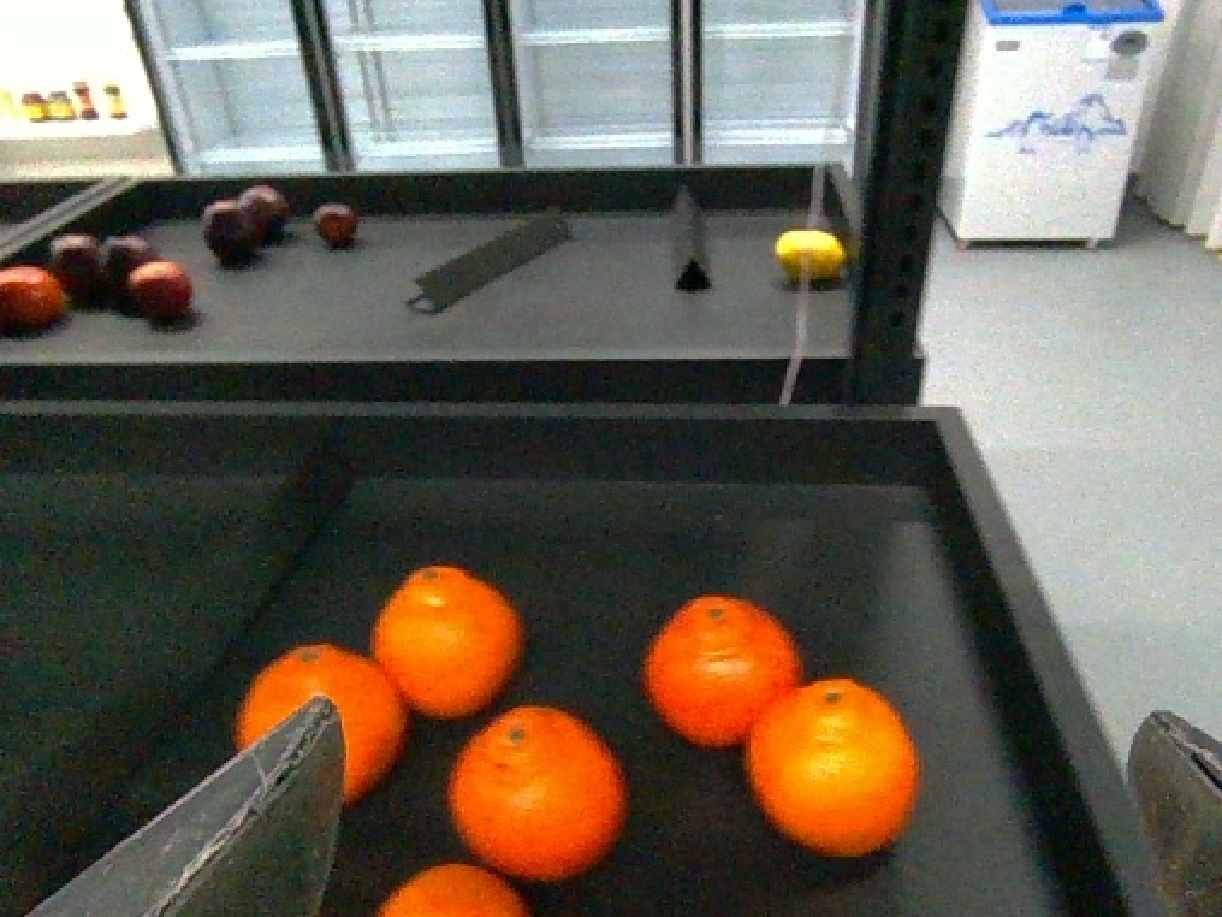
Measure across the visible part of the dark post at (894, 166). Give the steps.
Real size ≈ 5.3 cm
Endpoints: (870, 163), (940, 173)
Size in pixels = √((940 - 870)² + (173 - 163)²) = 71 px
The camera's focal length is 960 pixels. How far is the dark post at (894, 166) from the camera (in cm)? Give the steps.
Depth = focal length · real size / size in pixels = 960 · 5.3 / 71 = 71.7 cm
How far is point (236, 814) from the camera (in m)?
0.079
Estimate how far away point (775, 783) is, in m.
0.502
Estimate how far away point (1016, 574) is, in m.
0.661
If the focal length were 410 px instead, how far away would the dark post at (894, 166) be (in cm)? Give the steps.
Depth = focal length · real size / size in pixels = 410 · 5.3 / 71 = 30.6 cm
